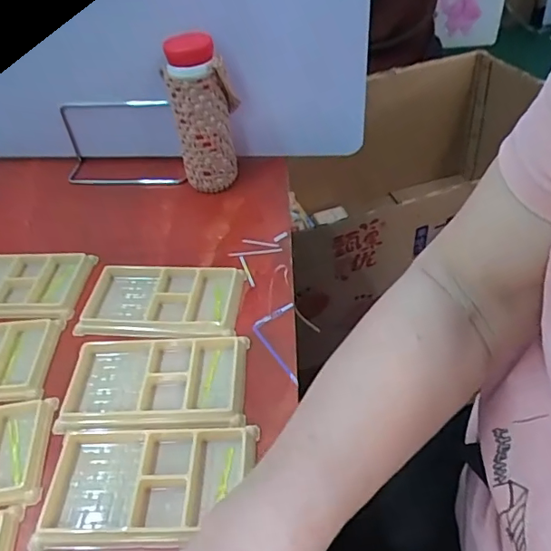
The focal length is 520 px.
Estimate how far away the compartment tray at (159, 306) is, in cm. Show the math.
Edges: (86, 302), (240, 302)
Physical size ≈ 13.6 cm
Size in pixels = 240 - 86 = 154 px
Depth = focal length * physical size / size in pixels = 520 * 13.6 / 154 = 45.9 cm
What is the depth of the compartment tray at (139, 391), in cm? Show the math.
Edges: (66, 389), (245, 380)
Physical size ≈ 13.8 cm
Size in pixels = sqrt((245 - 66)^2 + (389 - 380)^2) = 179 px
Depth = focal length * physical size / size in pixels = 520 * 13.8 / 179 = 40.1 cm
